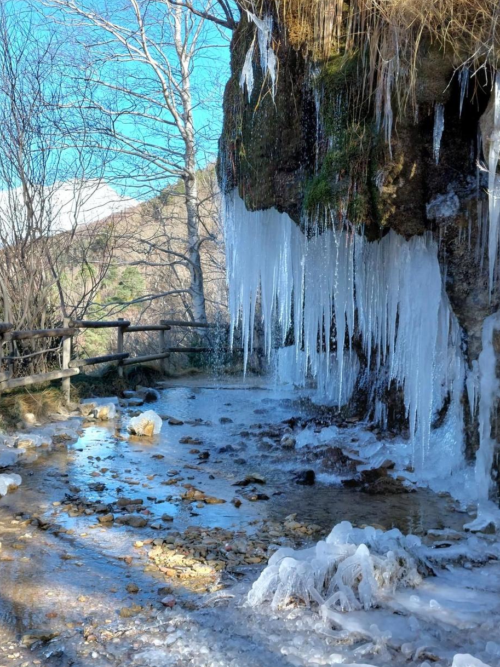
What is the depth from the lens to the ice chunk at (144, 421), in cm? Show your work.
Edges: (128, 424), (162, 424)
Actual span parallel to the image plane ≈ 35.4 cm
Apparent span = 162 - 128 = 34 px
Focal length ≈ 670 px
Depth = focal length × actual span / apparent span = 670 × 35.4 / 34 = 697.6 cm
